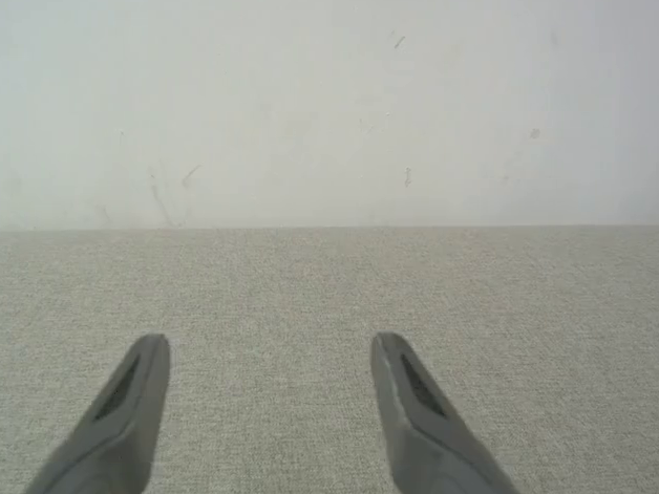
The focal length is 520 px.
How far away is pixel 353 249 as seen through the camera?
0.380 meters

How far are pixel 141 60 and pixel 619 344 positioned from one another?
1.446 ft

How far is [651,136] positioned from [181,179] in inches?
19.62

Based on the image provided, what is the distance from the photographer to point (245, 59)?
19.11 inches

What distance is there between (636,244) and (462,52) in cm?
23.2

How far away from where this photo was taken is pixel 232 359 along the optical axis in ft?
0.846

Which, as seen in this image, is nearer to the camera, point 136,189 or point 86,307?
point 86,307

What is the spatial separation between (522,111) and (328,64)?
0.202 m

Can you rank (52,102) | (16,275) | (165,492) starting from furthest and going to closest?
(52,102)
(16,275)
(165,492)

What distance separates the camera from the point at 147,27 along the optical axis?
46.1 cm

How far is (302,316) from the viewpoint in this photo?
29.5 centimetres

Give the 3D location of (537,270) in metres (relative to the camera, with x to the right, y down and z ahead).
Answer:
(0.140, 0.016, 0.362)

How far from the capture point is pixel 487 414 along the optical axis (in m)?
0.233

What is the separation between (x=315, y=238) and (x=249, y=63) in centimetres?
19.8

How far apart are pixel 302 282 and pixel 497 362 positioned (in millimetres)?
126

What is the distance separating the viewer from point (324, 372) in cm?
25.2

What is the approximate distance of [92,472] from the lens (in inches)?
2.78

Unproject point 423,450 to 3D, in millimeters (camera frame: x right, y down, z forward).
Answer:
(14, 31, 78)

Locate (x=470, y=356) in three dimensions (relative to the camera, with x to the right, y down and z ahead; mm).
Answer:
(71, 56, 268)

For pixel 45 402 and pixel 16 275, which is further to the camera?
pixel 16 275

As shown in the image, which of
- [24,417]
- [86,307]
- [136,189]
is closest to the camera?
[24,417]

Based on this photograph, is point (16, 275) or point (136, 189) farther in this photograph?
point (136, 189)

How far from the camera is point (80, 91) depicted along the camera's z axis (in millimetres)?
481
